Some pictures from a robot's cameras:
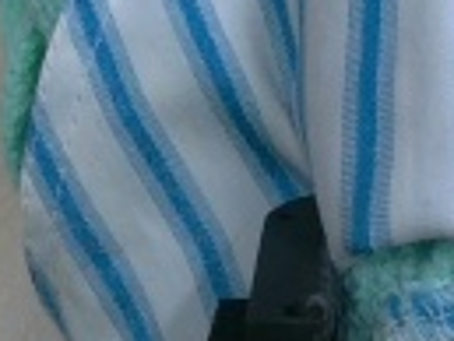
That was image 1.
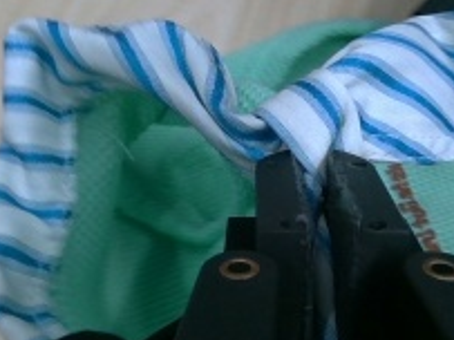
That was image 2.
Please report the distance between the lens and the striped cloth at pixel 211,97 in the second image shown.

About 11.0 cm

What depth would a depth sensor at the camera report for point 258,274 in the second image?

About 7.0 cm

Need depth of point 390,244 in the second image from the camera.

About 7.5 cm

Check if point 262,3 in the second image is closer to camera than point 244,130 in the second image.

No

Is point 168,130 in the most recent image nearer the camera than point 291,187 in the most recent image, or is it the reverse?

Point 291,187 in the most recent image

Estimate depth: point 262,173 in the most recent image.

About 9.6 cm

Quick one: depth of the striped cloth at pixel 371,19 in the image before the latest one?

About 8.5 cm

